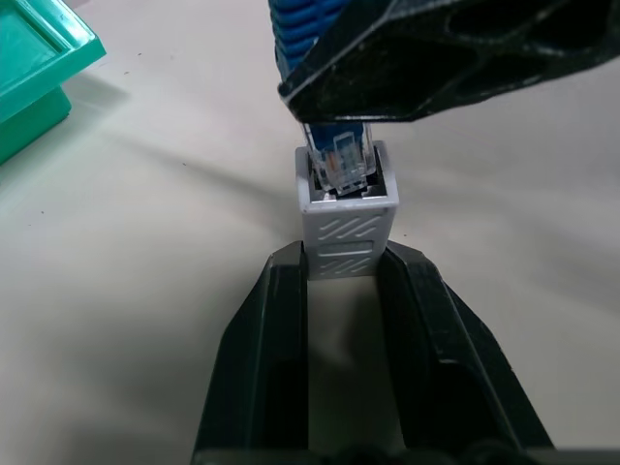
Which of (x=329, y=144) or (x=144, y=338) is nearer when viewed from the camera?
(x=329, y=144)

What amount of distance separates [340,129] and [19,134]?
0.482 ft

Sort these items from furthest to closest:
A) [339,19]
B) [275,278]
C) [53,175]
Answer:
[53,175]
[275,278]
[339,19]

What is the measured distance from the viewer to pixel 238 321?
0.07 metres

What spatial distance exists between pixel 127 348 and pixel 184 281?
2.2 cm

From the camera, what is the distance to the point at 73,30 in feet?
0.46

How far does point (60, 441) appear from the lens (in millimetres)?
85

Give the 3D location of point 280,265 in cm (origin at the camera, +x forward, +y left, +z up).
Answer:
(8.1, 0.6, -0.6)

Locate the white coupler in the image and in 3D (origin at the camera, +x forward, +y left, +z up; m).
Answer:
(348,218), at (0.081, -0.008, 0.004)

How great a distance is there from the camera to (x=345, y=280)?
0.334 ft

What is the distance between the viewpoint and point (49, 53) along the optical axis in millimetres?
137

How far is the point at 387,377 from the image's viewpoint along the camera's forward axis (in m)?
0.09

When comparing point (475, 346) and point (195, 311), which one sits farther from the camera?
point (195, 311)

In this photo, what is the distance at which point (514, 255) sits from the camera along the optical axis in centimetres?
10.5

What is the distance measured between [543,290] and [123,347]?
11.0 cm

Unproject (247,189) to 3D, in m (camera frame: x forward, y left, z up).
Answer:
(0.129, 0.021, 0.015)

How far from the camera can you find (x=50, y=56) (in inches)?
5.39

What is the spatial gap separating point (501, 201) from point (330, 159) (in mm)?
67
